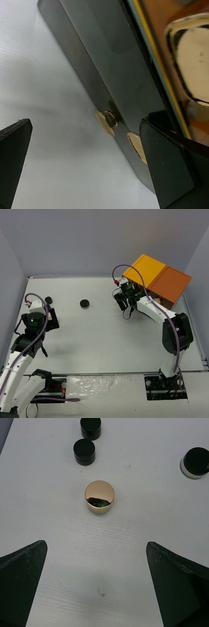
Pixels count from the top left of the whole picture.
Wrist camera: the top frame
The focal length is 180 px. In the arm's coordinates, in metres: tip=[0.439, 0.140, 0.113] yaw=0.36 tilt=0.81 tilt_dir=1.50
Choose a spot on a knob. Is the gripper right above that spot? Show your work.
Knob: pixel (106, 121)
Where the gripper would land: (53, 102)
Gap right in the picture ≈ 0.052 m
Gap up in the picture ≈ -0.018 m
Picture right, in the arm's axes = (cos(yaw), sin(yaw)) = (cos(0.36), sin(0.36)) = (0.936, 0.352)
Picture up, in the arm's axes = (-sin(yaw), cos(yaw)) = (-0.352, 0.936)
Move = gap right * picture right + gap up * picture up = 0.052 * (0.936, 0.352) + (-0.018) * (-0.352, 0.936) = (0.055, 0.001) m
Target = tip + move = (0.439, 0.140) + (0.055, 0.001) = (0.494, 0.141) m
Length of the move = sqrt(0.055^2 + 0.001^2) = 0.055 m
Lined up (within 0.02 m)? 0.055 >= 0.02, so no
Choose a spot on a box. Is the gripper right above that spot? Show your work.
Box: pixel (91, 57)
Where the gripper would land: (53, 102)
Gap right in the picture ≈ 0.016 m
Gap up in the picture ≈ 0.055 m
Picture right, in the arm's axes = (cos(yaw), sin(yaw)) = (cos(0.36), sin(0.36)) = (0.936, 0.352)
Picture up, in the arm's axes = (-sin(yaw), cos(yaw)) = (-0.352, 0.936)
Move = gap right * picture right + gap up * picture up = 0.016 * (0.936, 0.352) + 0.055 * (-0.352, 0.936) = (-0.004, 0.057) m
Target = tip + move = (0.439, 0.140) + (-0.004, 0.057) = (0.435, 0.197) m
Length of the move = sqrt((-0.004)^2 + 0.057^2) = 0.057 m
Lined up (within 0.02 m)? 0.057 >= 0.02, so no
